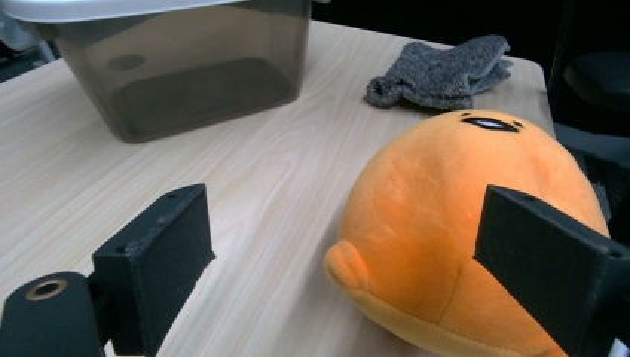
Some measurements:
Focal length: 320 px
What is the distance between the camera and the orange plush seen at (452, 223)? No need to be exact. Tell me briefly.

Close to 5 in.

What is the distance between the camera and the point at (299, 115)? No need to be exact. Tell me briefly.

Close to 14 in.

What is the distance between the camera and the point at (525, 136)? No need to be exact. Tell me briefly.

Close to 6 in.

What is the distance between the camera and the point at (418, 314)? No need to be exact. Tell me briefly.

Close to 5 in.

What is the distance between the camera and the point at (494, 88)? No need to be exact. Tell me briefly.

Close to 16 in.

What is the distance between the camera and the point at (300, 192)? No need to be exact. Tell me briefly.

Close to 10 in.

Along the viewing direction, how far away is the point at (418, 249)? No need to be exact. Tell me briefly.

5 in.

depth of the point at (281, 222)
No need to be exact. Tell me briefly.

The camera is 10 in from the point at (281, 222).

